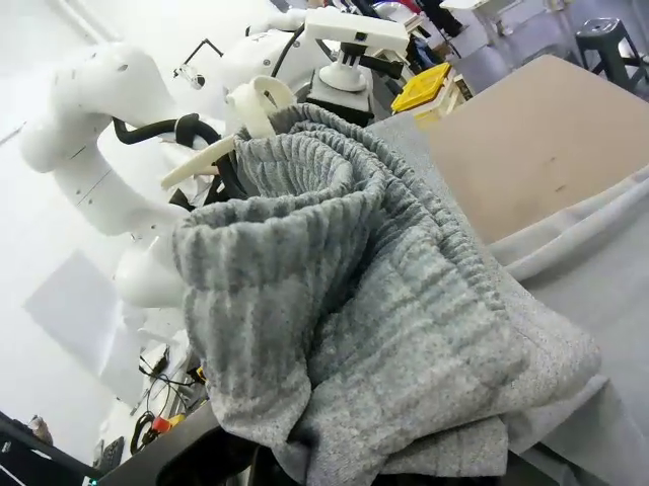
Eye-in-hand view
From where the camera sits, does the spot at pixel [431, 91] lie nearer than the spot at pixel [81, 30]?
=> yes
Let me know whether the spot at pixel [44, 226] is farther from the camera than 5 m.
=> no
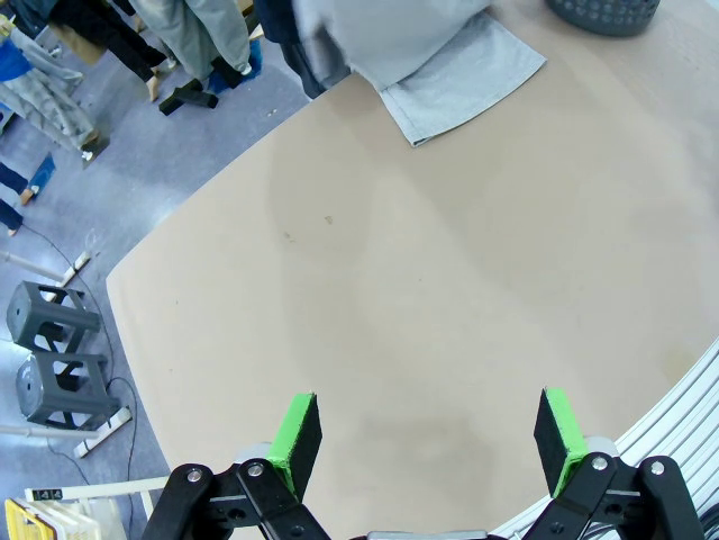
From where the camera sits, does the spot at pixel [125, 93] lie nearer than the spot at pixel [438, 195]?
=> no
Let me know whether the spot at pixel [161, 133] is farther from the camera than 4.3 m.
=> no
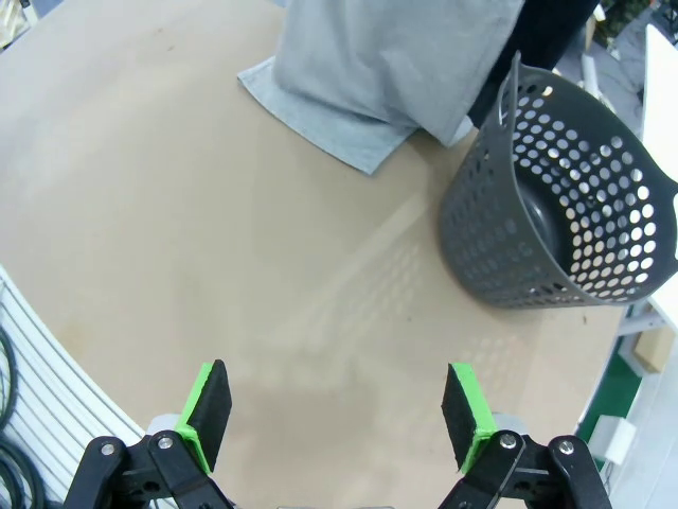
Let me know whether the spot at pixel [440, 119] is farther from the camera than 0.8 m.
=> no
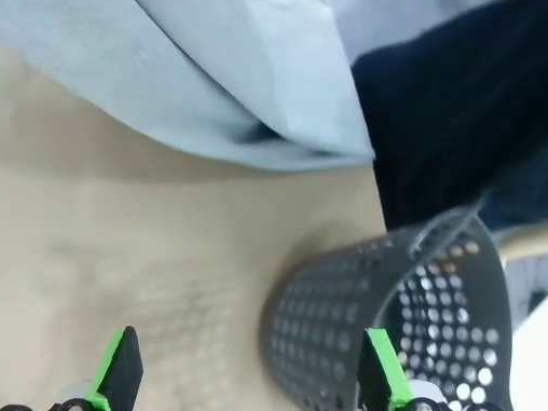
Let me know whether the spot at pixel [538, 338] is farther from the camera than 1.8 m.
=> no
